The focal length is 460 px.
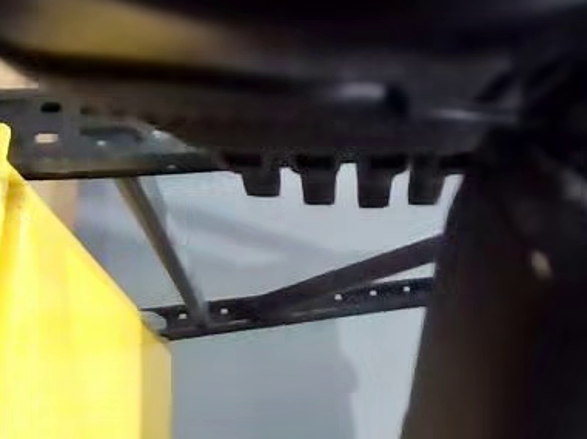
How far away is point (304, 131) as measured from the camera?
0.06 metres

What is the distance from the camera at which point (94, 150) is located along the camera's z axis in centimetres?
26.2

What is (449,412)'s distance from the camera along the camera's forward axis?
57 mm

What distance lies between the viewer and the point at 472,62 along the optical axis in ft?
0.15

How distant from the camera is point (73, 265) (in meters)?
0.34

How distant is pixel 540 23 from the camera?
0.139ft

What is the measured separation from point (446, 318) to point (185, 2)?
1.83 inches

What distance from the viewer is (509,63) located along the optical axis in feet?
0.15

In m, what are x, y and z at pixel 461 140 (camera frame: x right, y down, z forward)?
(0.020, -0.009, 0.053)

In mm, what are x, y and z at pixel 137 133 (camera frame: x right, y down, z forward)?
(-82, -46, 264)

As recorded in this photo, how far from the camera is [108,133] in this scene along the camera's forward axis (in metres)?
0.26

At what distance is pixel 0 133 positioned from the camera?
25.8cm

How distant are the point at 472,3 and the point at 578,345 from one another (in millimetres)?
34

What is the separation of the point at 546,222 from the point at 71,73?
0.166ft

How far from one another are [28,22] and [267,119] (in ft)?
0.08

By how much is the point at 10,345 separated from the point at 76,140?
0.11 metres

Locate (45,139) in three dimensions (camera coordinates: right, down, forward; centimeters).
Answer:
(-12.7, -4.1, 26.1)
